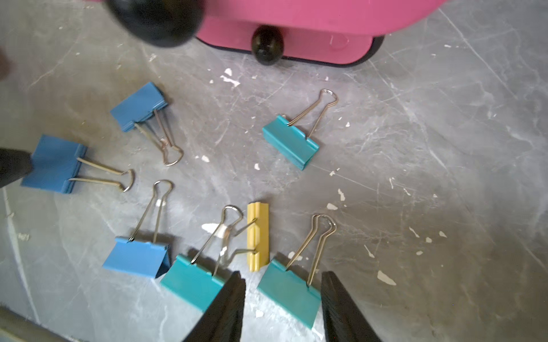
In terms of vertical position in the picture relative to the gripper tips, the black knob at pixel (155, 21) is further up.
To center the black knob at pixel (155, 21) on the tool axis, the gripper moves 3.8 centimetres left and 10.0 centimetres up.
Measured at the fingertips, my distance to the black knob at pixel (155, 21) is 10.7 centimetres.
